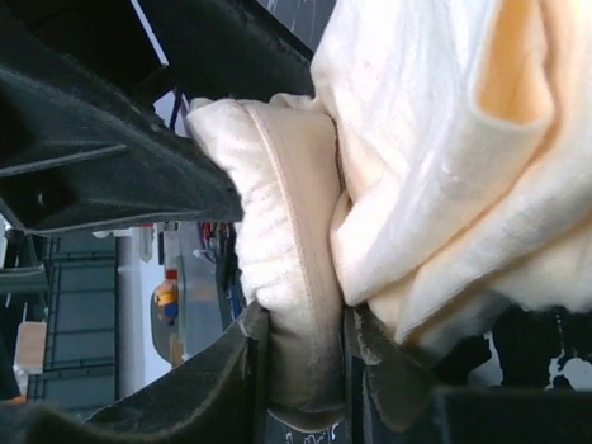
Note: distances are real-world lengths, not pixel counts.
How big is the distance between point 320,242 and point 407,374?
5.2 cm

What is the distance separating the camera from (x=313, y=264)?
5.19 inches

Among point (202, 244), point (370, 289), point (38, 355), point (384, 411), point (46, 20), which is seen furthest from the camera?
point (38, 355)

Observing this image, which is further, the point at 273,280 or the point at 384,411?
the point at 273,280

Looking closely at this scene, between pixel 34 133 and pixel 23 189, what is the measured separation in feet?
0.06

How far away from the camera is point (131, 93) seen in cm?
21.1

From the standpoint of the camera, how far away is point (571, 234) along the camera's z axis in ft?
0.23

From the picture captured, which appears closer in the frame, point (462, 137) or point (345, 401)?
point (462, 137)

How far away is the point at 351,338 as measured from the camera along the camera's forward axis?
11.3cm

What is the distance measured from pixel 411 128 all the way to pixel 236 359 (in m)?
0.05

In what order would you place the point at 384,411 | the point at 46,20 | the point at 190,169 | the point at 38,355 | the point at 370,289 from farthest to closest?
the point at 38,355 > the point at 46,20 > the point at 190,169 > the point at 370,289 > the point at 384,411

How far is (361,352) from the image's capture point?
0.332 feet

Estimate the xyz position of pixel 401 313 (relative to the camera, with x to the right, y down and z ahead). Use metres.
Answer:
(0.022, 0.019, 0.111)

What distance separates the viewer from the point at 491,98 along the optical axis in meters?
0.07

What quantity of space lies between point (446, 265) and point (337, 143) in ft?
0.22

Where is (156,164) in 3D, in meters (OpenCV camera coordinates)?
(-0.035, -0.015, 0.144)

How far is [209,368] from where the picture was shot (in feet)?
0.31

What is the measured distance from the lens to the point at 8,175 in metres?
0.17

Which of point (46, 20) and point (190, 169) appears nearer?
point (190, 169)

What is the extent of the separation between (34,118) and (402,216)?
0.12 m

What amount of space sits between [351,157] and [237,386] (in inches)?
2.58

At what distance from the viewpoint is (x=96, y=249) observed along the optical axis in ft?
10.14

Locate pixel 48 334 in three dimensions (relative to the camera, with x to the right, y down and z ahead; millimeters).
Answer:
(-1251, 574, 2863)
